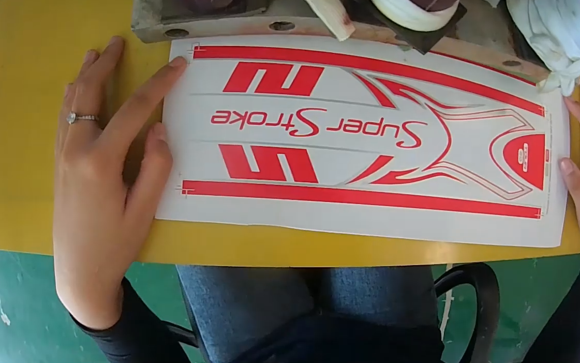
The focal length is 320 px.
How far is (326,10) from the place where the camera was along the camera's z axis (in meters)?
0.133

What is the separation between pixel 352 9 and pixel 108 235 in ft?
0.586

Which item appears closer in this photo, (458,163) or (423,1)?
(423,1)

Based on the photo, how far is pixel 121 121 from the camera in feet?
0.508

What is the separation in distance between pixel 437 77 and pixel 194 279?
38.4 centimetres

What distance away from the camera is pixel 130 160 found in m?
0.171

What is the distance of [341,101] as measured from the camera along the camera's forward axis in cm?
19.0

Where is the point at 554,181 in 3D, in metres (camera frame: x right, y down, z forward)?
(0.223, -0.008, 0.198)

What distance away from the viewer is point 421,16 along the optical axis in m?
0.130

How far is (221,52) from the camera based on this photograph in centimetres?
18.6

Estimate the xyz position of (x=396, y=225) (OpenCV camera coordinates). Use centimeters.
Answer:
(6.8, 2.7, 19.3)

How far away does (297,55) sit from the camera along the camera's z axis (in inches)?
7.41

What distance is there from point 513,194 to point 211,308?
394 mm

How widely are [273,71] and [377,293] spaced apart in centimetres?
32.9

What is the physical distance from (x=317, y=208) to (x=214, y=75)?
4.09 inches

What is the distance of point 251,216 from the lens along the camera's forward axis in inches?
7.35

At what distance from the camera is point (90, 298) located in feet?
0.510

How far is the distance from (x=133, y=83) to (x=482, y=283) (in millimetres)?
498

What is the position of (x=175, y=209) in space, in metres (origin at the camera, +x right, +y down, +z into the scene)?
(-0.070, 0.016, 0.184)
